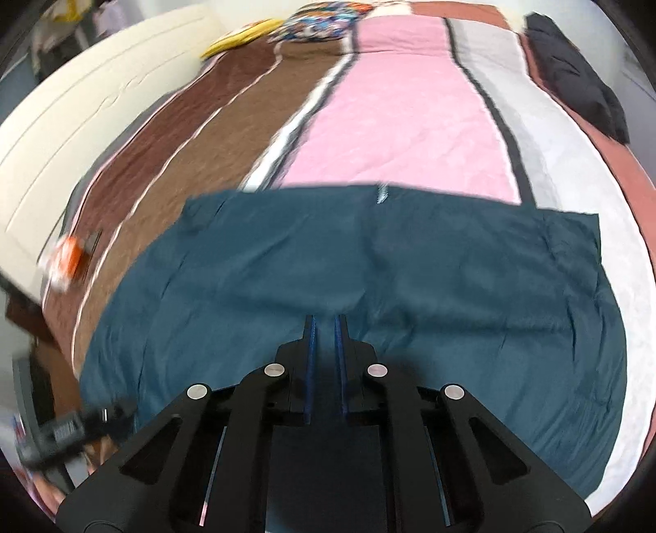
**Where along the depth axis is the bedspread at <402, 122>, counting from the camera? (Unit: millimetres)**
362mm

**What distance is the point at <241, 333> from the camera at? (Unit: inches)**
6.2in

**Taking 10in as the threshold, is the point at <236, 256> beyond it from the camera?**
no

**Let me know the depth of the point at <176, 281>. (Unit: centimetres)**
19.2cm

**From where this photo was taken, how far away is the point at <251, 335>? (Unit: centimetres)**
15.5cm

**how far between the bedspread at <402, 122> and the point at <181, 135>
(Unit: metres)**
0.567m

